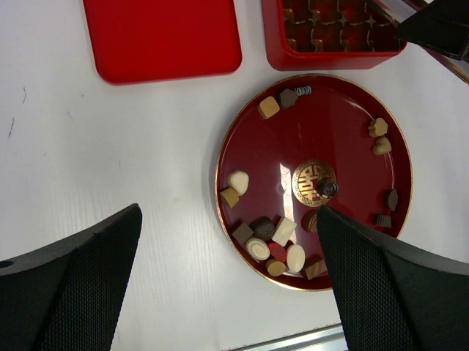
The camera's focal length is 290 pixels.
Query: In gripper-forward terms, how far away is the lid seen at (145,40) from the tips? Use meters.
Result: Around 0.286 m to go.
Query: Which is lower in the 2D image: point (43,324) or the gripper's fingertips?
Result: In the 2D image, point (43,324) appears lower than the gripper's fingertips.
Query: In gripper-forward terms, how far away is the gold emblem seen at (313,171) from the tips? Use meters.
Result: Around 0.191 m to go.
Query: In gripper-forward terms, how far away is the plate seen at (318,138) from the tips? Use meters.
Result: Around 0.228 m to go.
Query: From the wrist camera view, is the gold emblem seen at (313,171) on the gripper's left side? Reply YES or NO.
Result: NO
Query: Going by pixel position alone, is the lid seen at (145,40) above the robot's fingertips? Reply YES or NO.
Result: YES.
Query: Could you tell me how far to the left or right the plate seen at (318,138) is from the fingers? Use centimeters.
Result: 12.6 cm to the right.
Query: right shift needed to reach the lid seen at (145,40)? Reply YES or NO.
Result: NO
